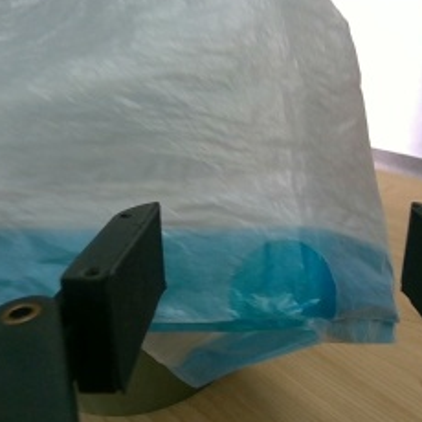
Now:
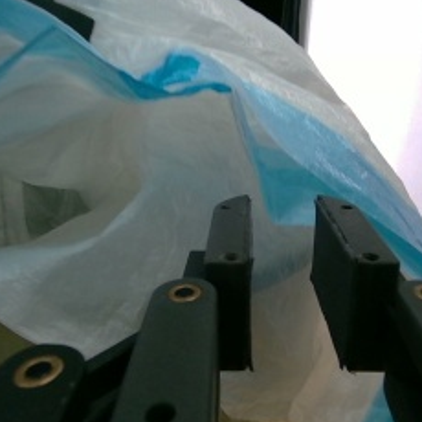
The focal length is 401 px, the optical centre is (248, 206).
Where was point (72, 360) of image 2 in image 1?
on the gripper
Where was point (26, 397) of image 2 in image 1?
on the gripper
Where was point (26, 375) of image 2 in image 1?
on the gripper
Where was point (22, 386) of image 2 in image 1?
on the gripper
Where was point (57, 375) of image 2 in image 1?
on the gripper
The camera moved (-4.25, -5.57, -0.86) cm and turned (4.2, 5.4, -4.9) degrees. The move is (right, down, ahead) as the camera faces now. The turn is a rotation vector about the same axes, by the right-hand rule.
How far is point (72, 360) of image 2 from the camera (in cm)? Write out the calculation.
Same point in image 1: it moves with the camera, so can't triangulate
Depth by eye ≈ 5.5 cm
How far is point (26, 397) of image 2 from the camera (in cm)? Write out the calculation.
Same point in image 1: it moves with the camera, so can't triangulate
Depth by eye ≈ 5.1 cm
